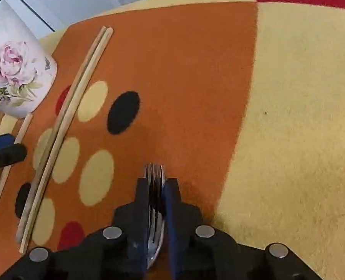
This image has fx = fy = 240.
[request] Compute the depth of the patterned cloth at (322, 91) in camera coordinates. Report lengths in millimetres. Leave out the unit.
[reply] 117
[request] Which is nearer to the camera, would you say: the point at (109, 11) or the point at (287, 196)?
[reply] point at (287, 196)
[request] the depth at the point at (324, 170), in millimetres? Leave out the unit.
[reply] 103
